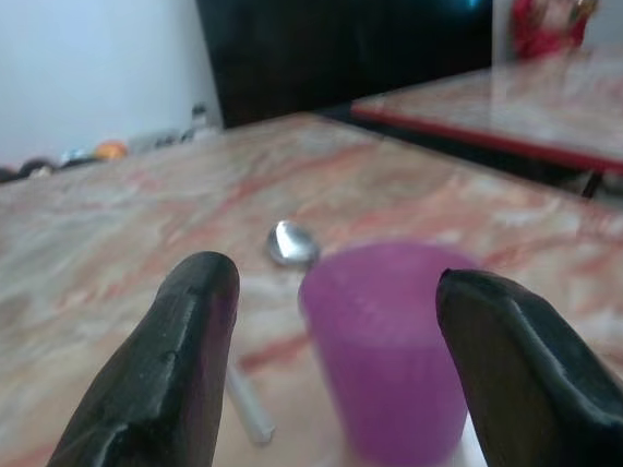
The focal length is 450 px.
Where along the depth axis is point (248, 195), counting from the camera?
A. 163.1 cm B. 55.8 cm C. 95.4 cm
Answer:
B
Report the depth value at point (223, 273).
A. 9.2 cm B. 5.6 cm C. 15.2 cm D. 3.4 cm
Answer:
A
Any idea how far point (474, 86) is from point (248, 195)?
A. 256.1 cm B. 66.9 cm C. 34.2 cm D. 130.9 cm
Answer:
B
distance from camera to point (349, 357)?
A. 29.8 cm B. 102.2 cm C. 55.1 cm D. 16.1 cm
Answer:
D
